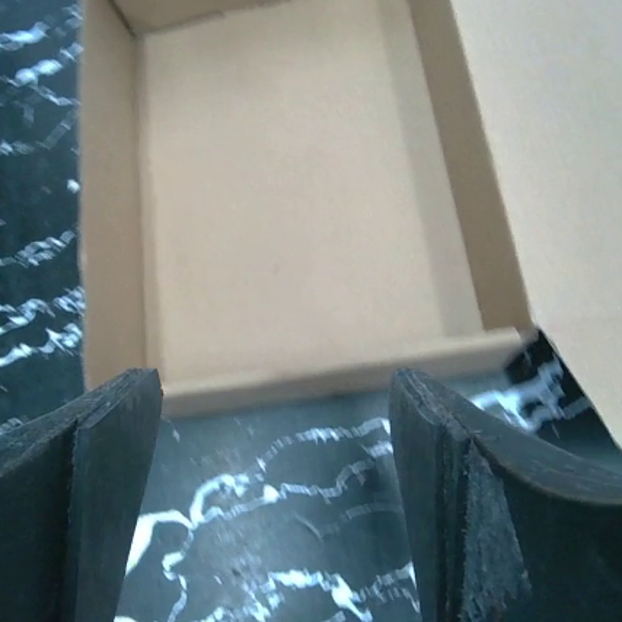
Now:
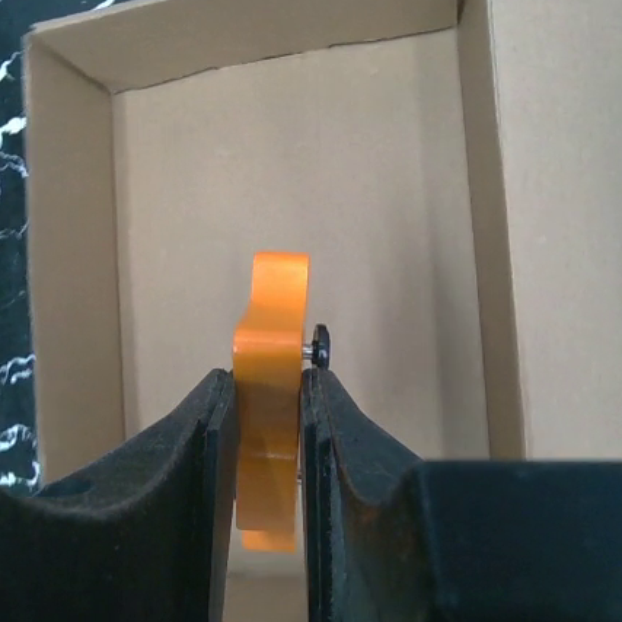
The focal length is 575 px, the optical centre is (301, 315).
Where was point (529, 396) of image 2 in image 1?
[494, 139]
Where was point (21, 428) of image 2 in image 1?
[37, 302]
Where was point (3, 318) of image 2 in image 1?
[27, 213]
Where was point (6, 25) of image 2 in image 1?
[41, 0]
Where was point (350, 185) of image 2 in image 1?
[333, 80]
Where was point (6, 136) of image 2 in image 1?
[39, 74]
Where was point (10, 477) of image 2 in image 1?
[24, 348]
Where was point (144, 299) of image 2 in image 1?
[163, 179]
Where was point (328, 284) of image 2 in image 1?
[321, 148]
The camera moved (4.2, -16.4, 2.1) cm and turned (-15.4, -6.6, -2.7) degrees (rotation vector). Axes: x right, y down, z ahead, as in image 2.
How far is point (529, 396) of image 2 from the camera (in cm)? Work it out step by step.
Match in image 1: (494, 139)
Lens distortion: small
Without the rotation = (494, 139) rotated by (15.4, 6.6, 2.7) degrees = (618, -52)
Disparity in y = -52 - 396 = -448 px
Pixels from centre = -52 - 315 = -367 px
Depth = (focal length * move down - pixels from centre * move ahead) / disparity = (575 * (-16.4) - (-367) * 2.1) / (-448) = (-9430 - (-770.7)) / (-448) = -8659.3 / (-448) = 19.3 cm
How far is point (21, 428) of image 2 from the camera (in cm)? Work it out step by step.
Match in image 1: (37, 302)
Lens distortion: small
Without the rotation = (37, 302) rotated by (15.4, 6.6, 2.7) degrees = (108, 136)
Disparity in y = 136 - 428 = -292 px
Pixels from centre = 136 - 315 = -179 px
Depth = (focal length * move down - pixels from centre * move ahead) / disparity = (575 * (-16.4) - (-179) * 2.1) / (-292) = (-9430 - (-375.9)) / (-292) = -9054.1 / (-292) = 31.0 cm
